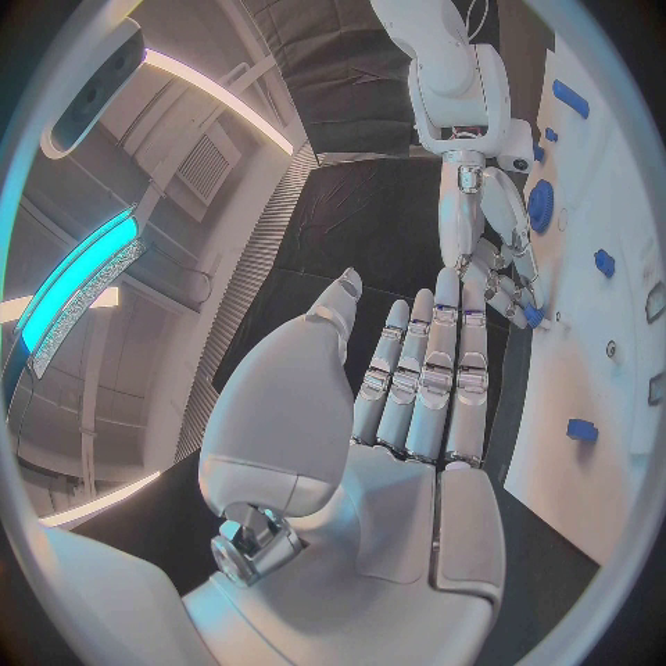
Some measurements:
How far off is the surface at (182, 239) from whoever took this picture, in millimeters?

Estimated at 1518mm.

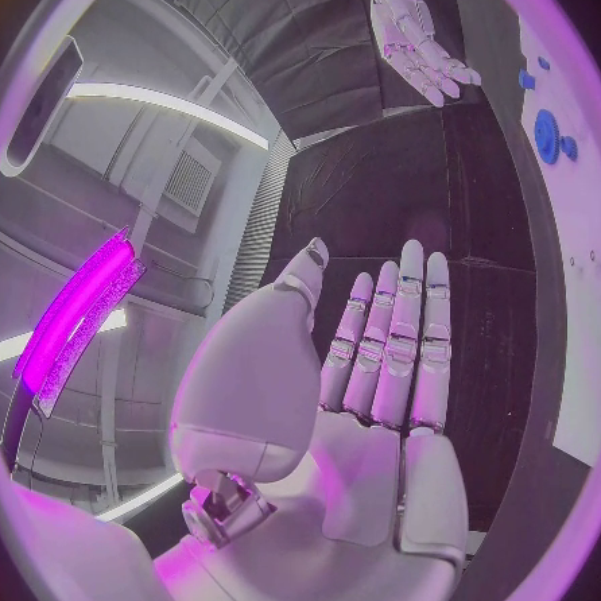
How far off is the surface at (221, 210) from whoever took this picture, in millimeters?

Estimated at 1906mm.

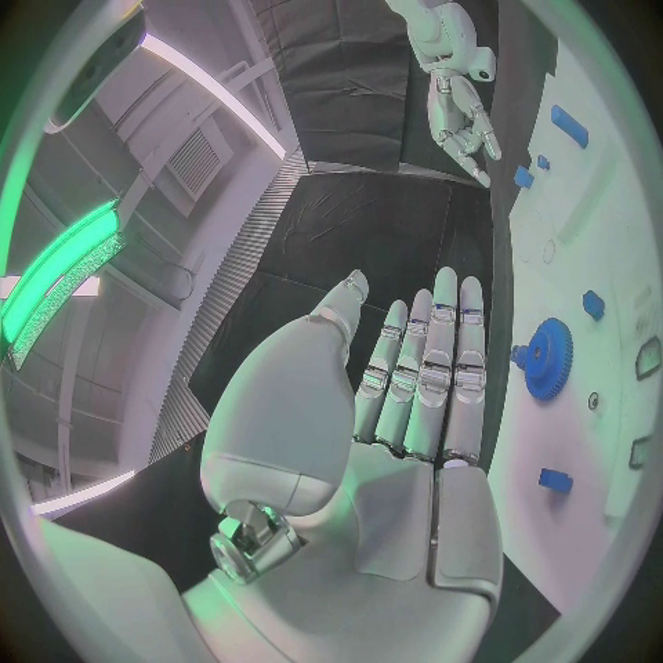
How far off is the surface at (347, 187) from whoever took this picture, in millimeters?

Estimated at 1097mm.

